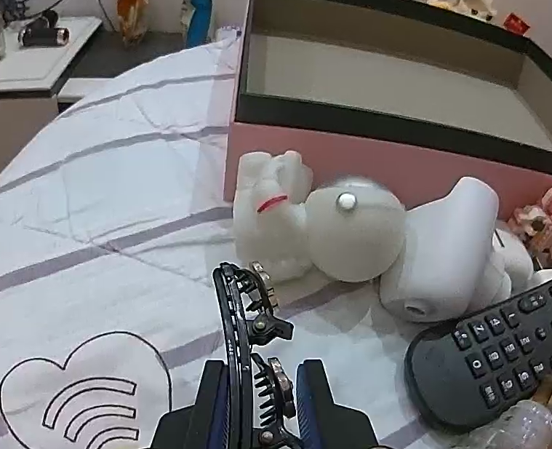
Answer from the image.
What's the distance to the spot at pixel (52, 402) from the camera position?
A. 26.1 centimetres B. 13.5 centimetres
B
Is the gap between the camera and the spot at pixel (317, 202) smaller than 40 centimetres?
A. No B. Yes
B
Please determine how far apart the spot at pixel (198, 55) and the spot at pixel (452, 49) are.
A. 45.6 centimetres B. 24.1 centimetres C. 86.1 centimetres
B
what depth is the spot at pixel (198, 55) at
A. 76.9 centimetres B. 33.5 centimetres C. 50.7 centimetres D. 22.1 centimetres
B
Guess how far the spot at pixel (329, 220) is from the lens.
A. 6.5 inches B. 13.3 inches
A
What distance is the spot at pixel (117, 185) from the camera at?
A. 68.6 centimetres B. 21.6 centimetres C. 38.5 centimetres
B
